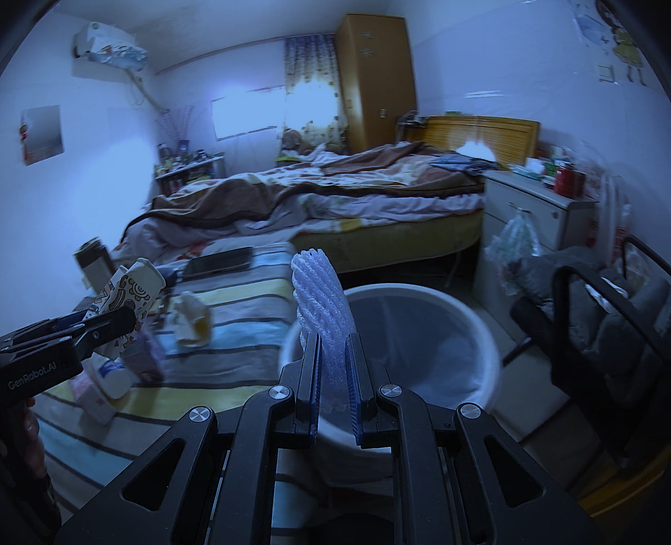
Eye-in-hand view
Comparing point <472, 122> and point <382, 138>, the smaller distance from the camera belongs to point <472, 122>.
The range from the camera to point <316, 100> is 2.40 m.
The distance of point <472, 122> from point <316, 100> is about 1.89 m.
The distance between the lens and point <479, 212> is 0.89 m.
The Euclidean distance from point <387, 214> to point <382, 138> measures 1.54 m.
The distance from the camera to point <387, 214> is 0.92 m.
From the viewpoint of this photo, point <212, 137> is 2.46 m away.
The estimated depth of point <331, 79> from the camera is 2.24 m.
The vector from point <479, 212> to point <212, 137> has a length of 2.86 m.
